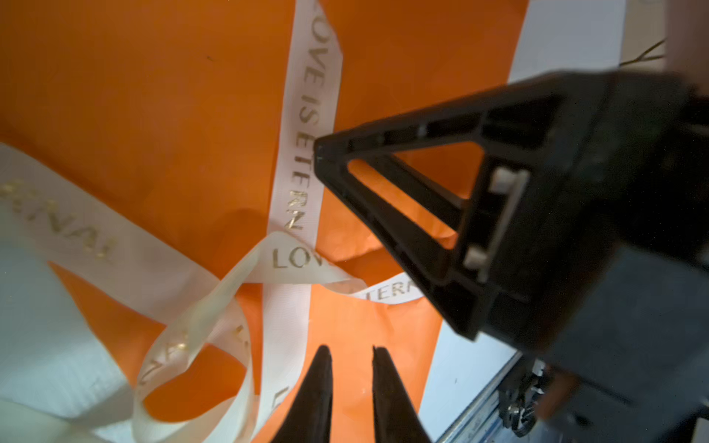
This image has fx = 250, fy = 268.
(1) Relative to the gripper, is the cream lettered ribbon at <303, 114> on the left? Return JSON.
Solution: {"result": true}
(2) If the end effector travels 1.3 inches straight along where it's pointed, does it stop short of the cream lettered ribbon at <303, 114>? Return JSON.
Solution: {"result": true}
